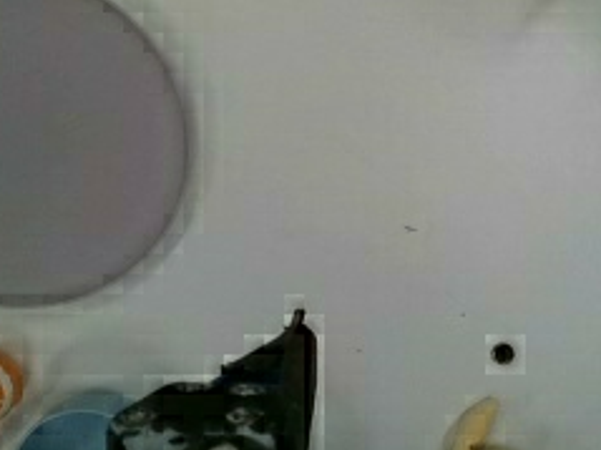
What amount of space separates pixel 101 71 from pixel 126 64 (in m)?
0.016

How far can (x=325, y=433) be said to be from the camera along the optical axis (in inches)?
19.74

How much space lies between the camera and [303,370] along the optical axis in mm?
133

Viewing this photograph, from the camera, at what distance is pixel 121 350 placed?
1.667 ft

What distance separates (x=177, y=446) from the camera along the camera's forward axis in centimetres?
10.8

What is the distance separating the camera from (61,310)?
50.9 cm

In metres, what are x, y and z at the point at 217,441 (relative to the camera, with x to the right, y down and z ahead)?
(-0.011, 0.029, 0.105)

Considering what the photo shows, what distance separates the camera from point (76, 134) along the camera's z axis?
488mm

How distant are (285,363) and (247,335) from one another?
37.2 centimetres

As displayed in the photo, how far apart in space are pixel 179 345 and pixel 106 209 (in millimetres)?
98

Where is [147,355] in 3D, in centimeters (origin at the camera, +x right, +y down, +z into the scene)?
(-9.8, 8.4, 50.7)

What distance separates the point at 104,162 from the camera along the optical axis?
19.26 inches

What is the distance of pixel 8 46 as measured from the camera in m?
0.483

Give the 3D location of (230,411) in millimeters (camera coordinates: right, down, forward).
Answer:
(-10, 28, 116)

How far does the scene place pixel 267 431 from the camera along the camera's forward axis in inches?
4.37

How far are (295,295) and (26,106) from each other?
203mm
